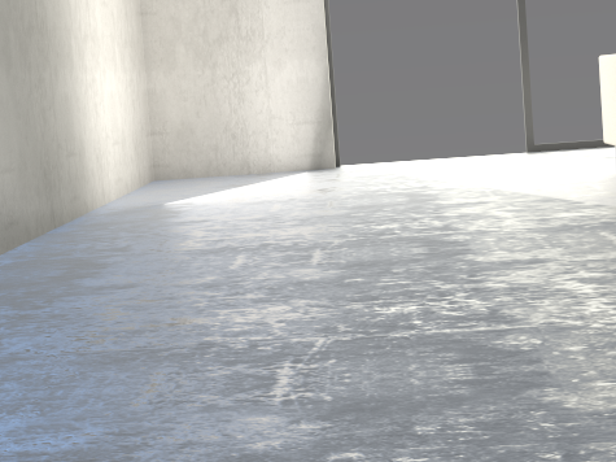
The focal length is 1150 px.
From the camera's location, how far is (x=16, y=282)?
3.67 m

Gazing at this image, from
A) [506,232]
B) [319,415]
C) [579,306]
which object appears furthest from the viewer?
[506,232]

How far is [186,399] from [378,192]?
11.9ft

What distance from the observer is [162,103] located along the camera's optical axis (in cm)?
747

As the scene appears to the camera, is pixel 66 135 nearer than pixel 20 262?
No

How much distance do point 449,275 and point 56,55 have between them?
277 cm

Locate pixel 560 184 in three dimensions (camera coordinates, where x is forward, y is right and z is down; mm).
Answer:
(5430, 1182, -219)

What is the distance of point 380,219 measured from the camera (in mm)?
4600

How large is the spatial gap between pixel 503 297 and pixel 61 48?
3.20m

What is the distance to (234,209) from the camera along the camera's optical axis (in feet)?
17.7

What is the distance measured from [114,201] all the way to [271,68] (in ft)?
5.50

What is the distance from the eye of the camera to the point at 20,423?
206 cm

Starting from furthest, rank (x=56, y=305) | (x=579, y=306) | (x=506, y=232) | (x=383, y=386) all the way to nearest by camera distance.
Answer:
1. (x=506, y=232)
2. (x=56, y=305)
3. (x=579, y=306)
4. (x=383, y=386)

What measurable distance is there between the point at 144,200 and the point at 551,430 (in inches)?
180

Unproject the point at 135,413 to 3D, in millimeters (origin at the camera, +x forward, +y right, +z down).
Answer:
(2071, -309, 324)

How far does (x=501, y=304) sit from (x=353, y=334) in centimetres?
42

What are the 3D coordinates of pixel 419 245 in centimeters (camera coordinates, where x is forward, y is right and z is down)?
(383, 37, 5)

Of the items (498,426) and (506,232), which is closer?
(498,426)

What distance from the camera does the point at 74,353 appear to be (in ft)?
8.48

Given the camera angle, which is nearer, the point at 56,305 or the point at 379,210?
the point at 56,305

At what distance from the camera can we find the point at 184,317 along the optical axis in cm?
291

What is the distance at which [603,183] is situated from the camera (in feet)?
17.6

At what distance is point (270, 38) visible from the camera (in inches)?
291
